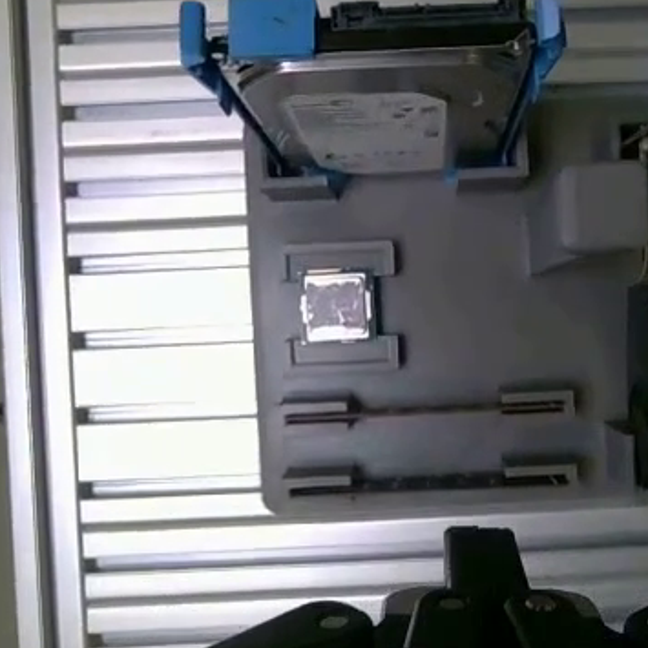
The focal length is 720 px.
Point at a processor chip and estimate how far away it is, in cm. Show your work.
Location: (338, 296)
Edge pixels: (338, 272), (338, 342)
Size in pixels = 342 - 272 = 70 px
Real size: about 3.4 cm
Depth = focal length * real size / size in pixels = 720 * 3.4 / 70 = 35.0 cm
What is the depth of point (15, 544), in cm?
37.2
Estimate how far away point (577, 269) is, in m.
0.37
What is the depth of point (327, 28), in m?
0.22
